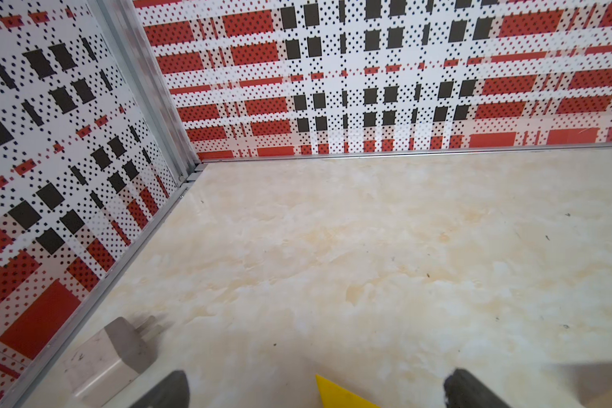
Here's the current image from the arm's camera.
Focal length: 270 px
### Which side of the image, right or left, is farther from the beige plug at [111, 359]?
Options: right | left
right

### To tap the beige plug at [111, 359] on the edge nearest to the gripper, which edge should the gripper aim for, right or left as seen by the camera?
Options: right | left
right

